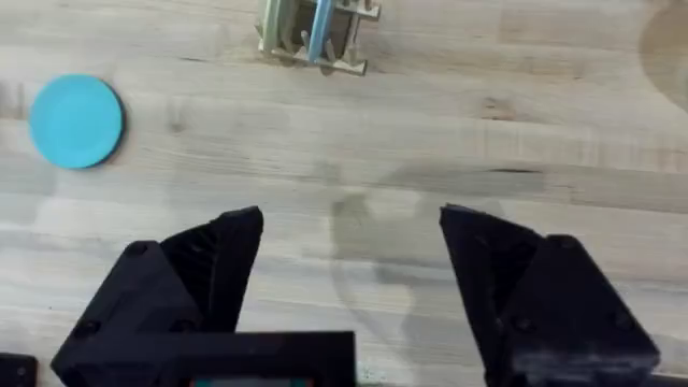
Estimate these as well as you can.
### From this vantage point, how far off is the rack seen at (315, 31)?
Somewhere near 14.6 inches.

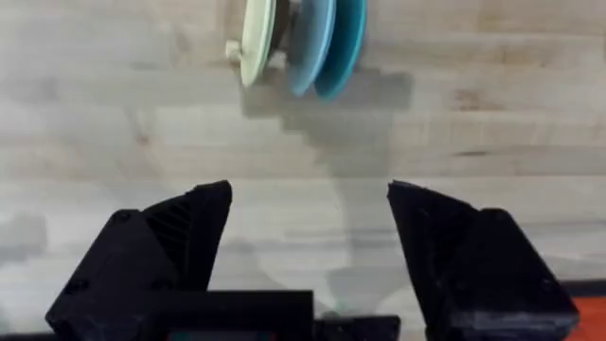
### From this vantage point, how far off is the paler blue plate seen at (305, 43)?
Somewhere near 12.0 inches.

